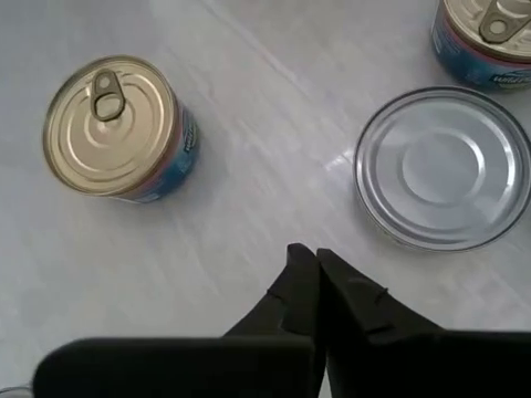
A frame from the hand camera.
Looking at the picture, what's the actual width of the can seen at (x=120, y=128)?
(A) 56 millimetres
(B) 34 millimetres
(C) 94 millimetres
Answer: (C) 94 millimetres
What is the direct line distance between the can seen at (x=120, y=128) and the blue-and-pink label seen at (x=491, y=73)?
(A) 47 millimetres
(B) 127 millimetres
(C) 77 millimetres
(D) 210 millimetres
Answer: (D) 210 millimetres
